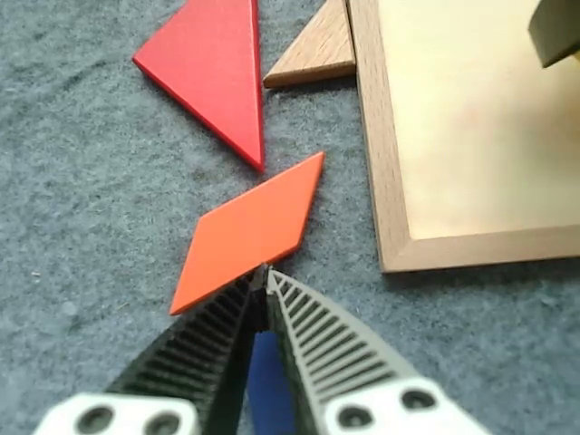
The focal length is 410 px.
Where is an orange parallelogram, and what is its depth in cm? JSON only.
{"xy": [248, 232], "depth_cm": 13.8}
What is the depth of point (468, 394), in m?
0.129
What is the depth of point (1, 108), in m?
0.166
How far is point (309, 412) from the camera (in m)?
0.076
